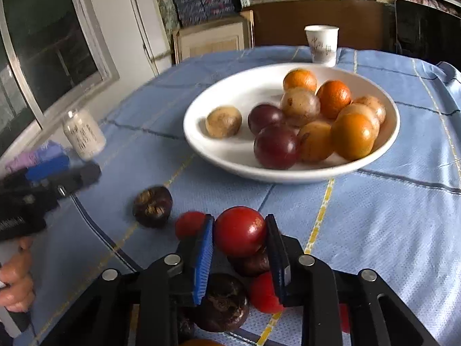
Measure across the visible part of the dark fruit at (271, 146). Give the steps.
Actual size ≈ 3.7 cm
Endpoints: (254, 146), (298, 146)
Size in the image = 298 − 254 = 44 px
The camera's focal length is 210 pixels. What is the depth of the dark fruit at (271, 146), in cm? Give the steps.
Depth = focal length × actual size / size in the image = 210 × 3.7 / 44 = 17.7 cm
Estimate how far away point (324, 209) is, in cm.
16.2
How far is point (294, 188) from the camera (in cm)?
18.3
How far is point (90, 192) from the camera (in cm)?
24.8
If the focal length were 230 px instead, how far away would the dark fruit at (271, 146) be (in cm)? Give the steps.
Depth = focal length × actual size / size in the image = 230 × 3.7 / 44 = 19.3 cm
